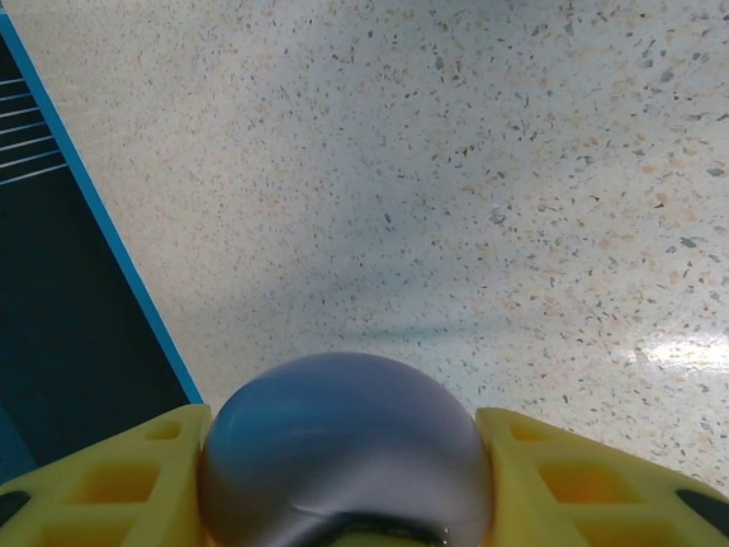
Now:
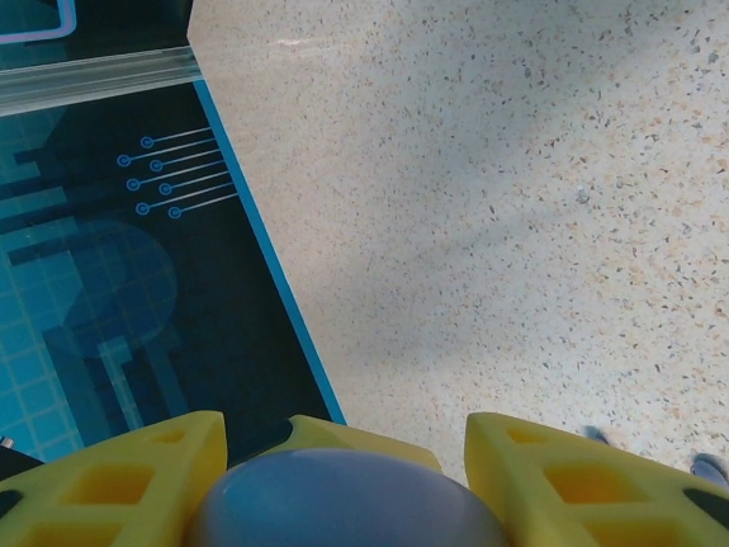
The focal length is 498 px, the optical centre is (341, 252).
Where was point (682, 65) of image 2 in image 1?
[630, 79]
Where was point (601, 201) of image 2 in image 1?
[519, 223]
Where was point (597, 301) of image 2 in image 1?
[506, 328]
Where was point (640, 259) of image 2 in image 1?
[558, 289]
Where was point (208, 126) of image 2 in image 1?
[20, 77]
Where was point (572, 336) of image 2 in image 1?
[474, 361]
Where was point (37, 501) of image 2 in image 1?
on the gripper
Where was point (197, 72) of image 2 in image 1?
out of view
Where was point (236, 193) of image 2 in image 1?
[65, 164]
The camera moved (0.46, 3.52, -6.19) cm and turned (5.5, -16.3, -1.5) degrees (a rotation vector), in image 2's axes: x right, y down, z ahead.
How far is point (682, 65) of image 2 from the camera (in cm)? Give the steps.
Same point in image 1: (630, 79)
Lens distortion: small
Without the rotation = (630, 79) rotated by (-5.5, 16.3, 1.5) degrees = (855, 107)
Disparity in x = 855 - 682 = 173 px
Pixels from centre = 855 - 341 = 514 px
Depth = (focal length * move right - pixels from centre * move ahead) / disparity = (498 * 0.46 - 514 * (-6.19)) / 173 = (229.08 - (-3181.66)) / 173 = 3410.74 / 173 = 19.7 cm
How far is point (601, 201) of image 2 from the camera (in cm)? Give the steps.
Same point in image 1: (519, 223)
Lens distortion: small
Without the rotation = (519, 223) rotated by (-5.5, 16.3, 1.5) degrees = (702, 278)
Disparity in x = 702 - 601 = 101 px
Pixels from centre = 702 - 341 = 361 px
Depth = (focal length * move right - pixels from centre * move ahead) / disparity = (498 * 0.46 - 361 * (-6.19)) / 101 = (229.08 - (-2234.59)) / 101 = 2463.67 / 101 = 24.4 cm
